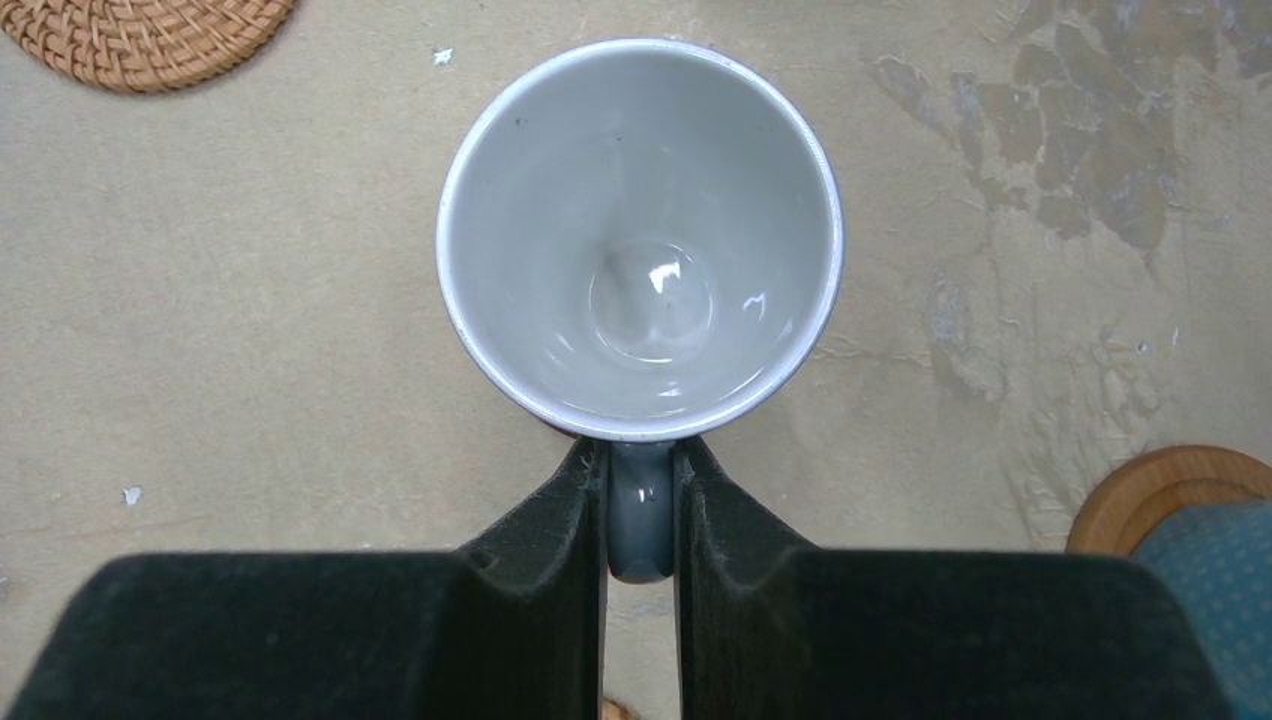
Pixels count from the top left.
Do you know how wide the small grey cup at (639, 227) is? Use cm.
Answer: 6.5 centimeters
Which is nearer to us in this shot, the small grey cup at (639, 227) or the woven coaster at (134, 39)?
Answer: the small grey cup
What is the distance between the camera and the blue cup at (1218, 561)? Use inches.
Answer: 6.8 inches
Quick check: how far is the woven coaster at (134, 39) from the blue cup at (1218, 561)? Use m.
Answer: 0.344 meters
